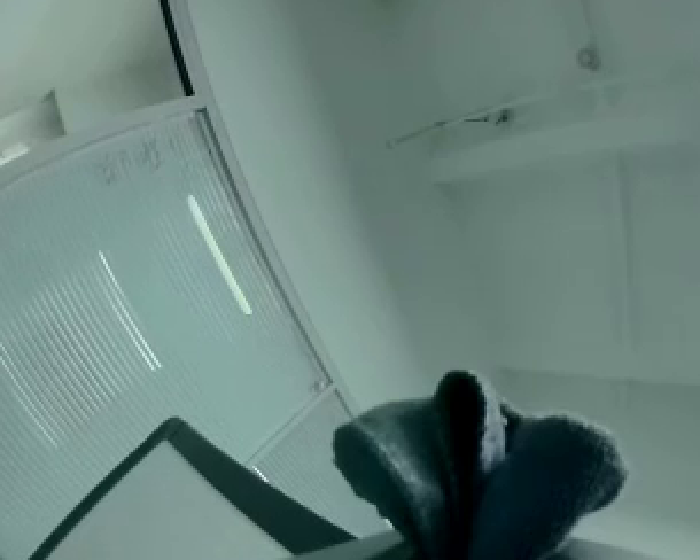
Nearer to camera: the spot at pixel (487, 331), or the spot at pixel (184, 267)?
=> the spot at pixel (184, 267)
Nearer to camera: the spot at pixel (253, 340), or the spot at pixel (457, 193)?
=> the spot at pixel (253, 340)
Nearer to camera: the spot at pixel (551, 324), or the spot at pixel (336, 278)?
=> the spot at pixel (336, 278)
